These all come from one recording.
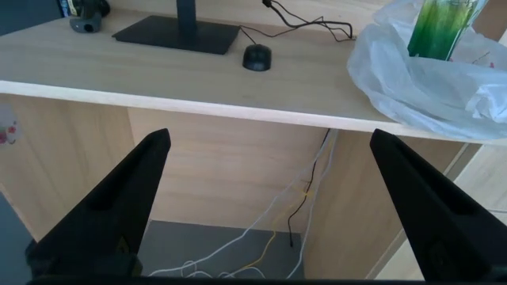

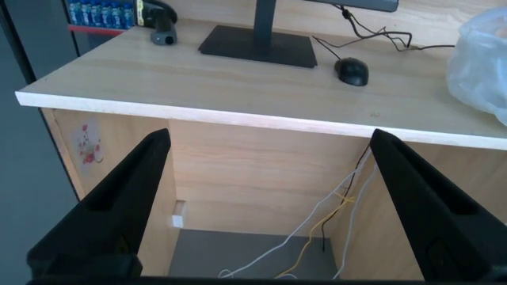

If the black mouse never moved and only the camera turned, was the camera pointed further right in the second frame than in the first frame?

no

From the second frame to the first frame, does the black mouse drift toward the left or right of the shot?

left

